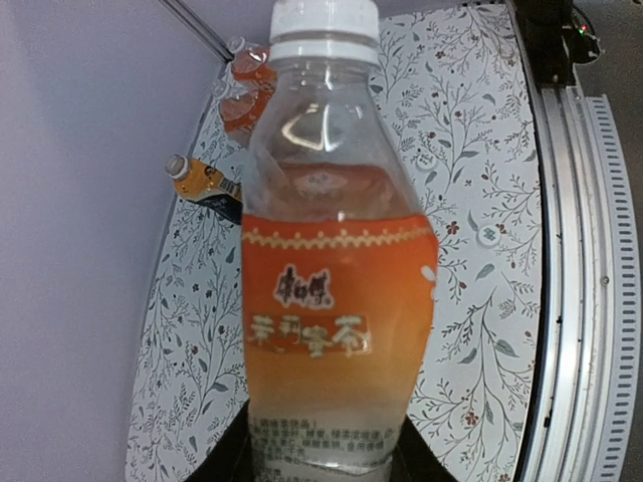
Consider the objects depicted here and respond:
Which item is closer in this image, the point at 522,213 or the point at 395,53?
the point at 522,213

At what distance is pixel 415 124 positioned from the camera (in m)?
0.507

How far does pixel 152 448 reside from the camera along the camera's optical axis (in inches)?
21.46

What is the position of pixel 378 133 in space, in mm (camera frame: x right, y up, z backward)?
(14, 25, -78)

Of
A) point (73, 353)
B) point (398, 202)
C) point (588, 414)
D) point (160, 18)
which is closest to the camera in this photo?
point (398, 202)

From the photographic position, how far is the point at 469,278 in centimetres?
40.0

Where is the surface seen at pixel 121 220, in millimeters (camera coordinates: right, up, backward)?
(-410, 34, -631)

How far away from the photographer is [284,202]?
0.064 m

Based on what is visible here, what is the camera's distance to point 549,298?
34.6 cm

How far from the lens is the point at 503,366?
1.134 feet

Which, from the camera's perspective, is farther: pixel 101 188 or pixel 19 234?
pixel 101 188

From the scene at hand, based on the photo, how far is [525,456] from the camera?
0.294m

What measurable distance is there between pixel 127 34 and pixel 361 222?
823 millimetres

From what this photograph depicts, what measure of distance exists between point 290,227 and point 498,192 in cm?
43.4

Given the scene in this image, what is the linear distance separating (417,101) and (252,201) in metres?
0.530

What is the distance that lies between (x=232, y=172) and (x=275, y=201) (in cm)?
63.3

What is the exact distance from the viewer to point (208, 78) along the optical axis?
83.0cm

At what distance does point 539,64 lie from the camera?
0.421 metres

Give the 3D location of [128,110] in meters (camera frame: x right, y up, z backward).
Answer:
(-0.410, 0.271, -0.628)

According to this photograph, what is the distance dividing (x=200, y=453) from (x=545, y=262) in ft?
2.019

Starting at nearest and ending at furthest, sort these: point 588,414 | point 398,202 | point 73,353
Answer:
point 398,202 < point 588,414 < point 73,353

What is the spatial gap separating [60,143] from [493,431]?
2.685 ft

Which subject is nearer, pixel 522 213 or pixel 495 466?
pixel 495 466
